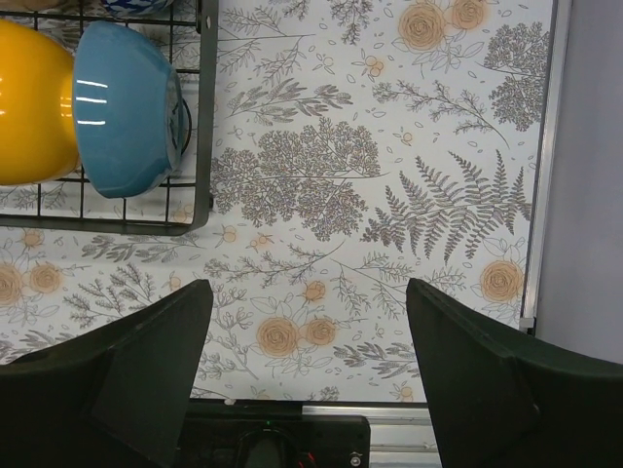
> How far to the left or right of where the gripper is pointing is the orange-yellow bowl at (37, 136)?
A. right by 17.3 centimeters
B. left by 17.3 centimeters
B
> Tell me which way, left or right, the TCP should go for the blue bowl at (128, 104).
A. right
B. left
B
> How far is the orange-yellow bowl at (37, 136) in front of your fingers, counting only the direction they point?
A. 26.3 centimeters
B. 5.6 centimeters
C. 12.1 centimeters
C
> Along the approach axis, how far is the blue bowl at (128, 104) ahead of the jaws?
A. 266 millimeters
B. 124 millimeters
B
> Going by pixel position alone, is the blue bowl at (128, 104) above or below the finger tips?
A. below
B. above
B
